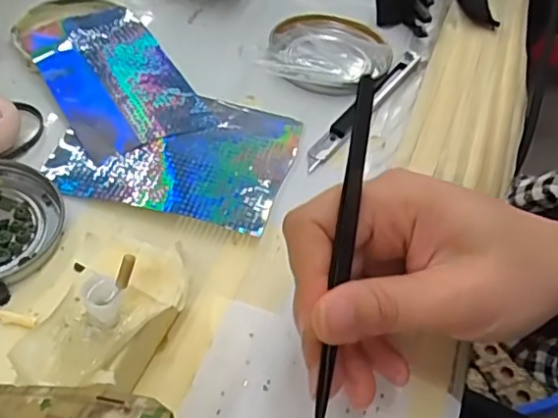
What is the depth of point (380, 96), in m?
0.366
